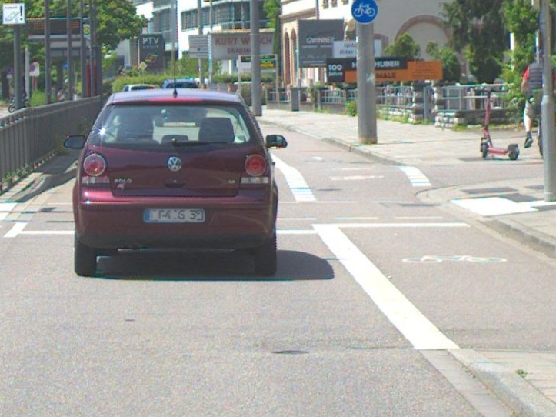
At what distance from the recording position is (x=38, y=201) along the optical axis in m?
30.6

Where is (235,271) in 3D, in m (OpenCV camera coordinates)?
(-0.32, 0.49, 20.23)

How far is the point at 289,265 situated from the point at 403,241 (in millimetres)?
4237

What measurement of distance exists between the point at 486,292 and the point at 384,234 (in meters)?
6.46

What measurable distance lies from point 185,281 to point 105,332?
384cm

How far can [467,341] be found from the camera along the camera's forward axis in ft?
49.5

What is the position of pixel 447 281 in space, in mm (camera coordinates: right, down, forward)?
(1245, 538, 19494)

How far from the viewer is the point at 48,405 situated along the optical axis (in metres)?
12.0

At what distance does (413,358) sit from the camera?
14122 millimetres

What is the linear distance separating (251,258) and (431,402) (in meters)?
9.78

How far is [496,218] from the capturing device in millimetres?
27864

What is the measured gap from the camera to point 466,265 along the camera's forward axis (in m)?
21.3

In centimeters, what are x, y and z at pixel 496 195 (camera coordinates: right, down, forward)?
(263, -15, 3190)

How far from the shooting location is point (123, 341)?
49.2 feet

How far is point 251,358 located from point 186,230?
5.75m

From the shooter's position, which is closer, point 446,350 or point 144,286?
point 446,350

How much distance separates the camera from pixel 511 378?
1293 centimetres

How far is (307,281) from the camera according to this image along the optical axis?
1941 cm

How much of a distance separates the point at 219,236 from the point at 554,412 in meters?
8.42
